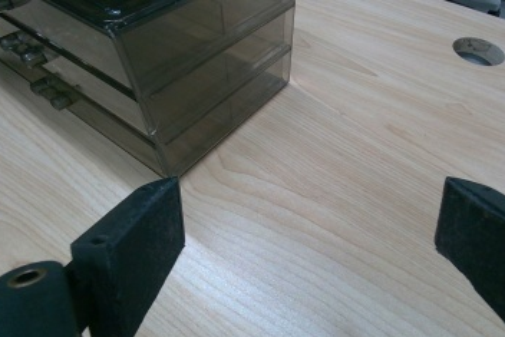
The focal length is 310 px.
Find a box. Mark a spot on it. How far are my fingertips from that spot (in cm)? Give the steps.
Where the fingertips would meet: at (308, 190), depth ≈ 11.2 cm
Box: at (158, 70), depth ≈ 14.9 cm
Ahead = object depth - fingertip depth = 14.9 - 11.2 = 3.7 cm
Right of the fingertips ≈ -6.9 cm
Down from the fingertips ≈ -5.5 cm
Straight-line distance = √(ahead² + right² + down²) = √(3.7² + (-6.9)² + (-5.5)²) = 9.6 cm
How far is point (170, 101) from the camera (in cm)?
16.3
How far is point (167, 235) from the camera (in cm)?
8.6
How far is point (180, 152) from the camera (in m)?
0.191
